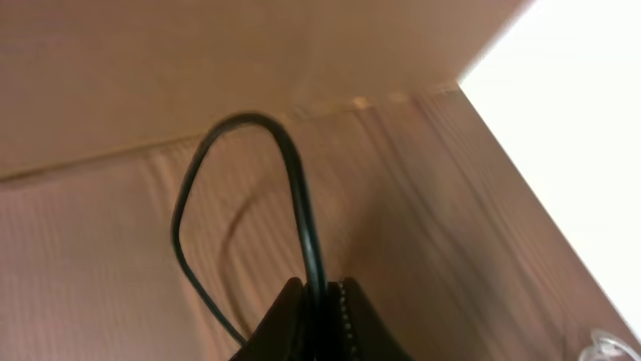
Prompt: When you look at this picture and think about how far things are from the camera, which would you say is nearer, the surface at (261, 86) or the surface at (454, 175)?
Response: the surface at (261, 86)

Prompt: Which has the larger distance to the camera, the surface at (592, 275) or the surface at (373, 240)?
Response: the surface at (592, 275)

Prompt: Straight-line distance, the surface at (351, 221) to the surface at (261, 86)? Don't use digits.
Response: thirteen centimetres

